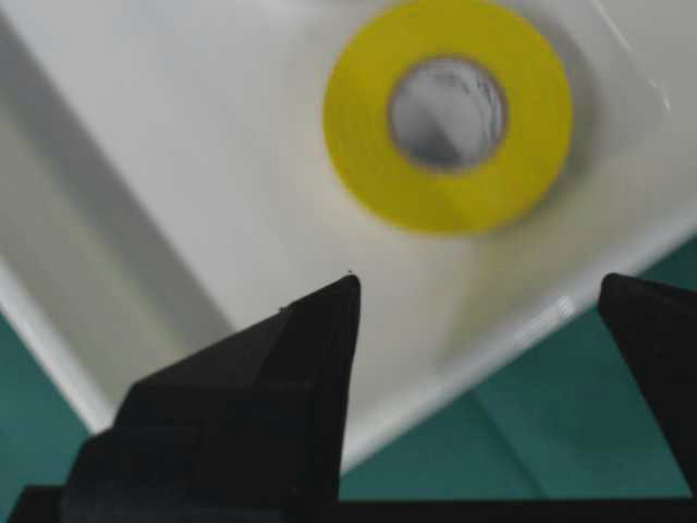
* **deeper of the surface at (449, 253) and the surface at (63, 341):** The surface at (449, 253)
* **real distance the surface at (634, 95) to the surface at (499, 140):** 54 millimeters
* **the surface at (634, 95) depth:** 226 millimeters
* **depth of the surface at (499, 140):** 208 millimeters
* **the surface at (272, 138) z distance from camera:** 225 millimeters
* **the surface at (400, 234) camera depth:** 226 millimeters
